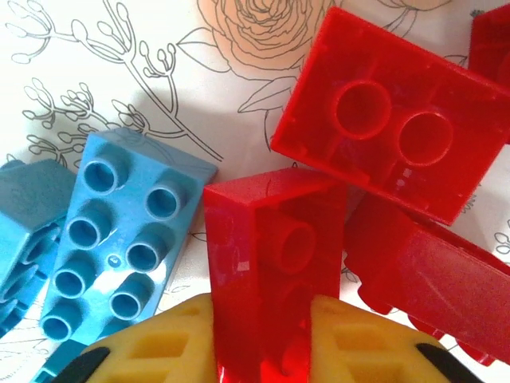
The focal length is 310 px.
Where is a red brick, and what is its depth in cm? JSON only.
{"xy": [271, 263], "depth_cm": 7.4}
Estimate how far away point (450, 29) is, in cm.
8.3
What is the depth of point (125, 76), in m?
0.090
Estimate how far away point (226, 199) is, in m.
0.070
